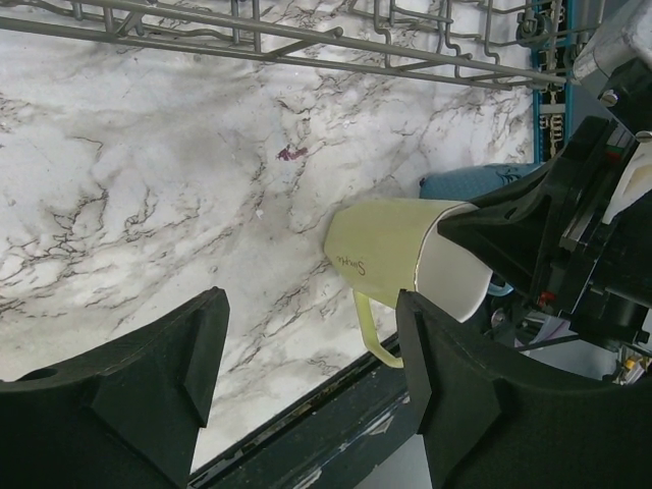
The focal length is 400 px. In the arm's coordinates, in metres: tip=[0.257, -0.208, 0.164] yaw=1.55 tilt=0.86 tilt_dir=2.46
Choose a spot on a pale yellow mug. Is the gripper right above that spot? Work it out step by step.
Pale yellow mug: at (385, 247)
Going straight down, the gripper lands at: (189, 235)
Offset right in the picture ≈ 0.108 m
Offset up in the picture ≈ -0.009 m
Picture right, in the arm's axes = (cos(yaw), sin(yaw)) = (cos(1.55), sin(1.55)) = (0.021, 1.000)
Picture up, in the arm's axes = (-sin(yaw), cos(yaw)) = (-1.000, 0.021)
Move = offset right * picture right + offset up * picture up = 0.108 * (0.021, 1.000) + (-0.009) * (-1.000, 0.021) = (0.011, 0.108) m
Goal = tip + move = (0.257, -0.208) + (0.011, 0.108) = (0.268, -0.100) m
Length of the move = sqrt(0.011^2 + 0.108^2) = 0.109 m
Lined up (within 0.02 m)? 0.109 >= 0.02, so no
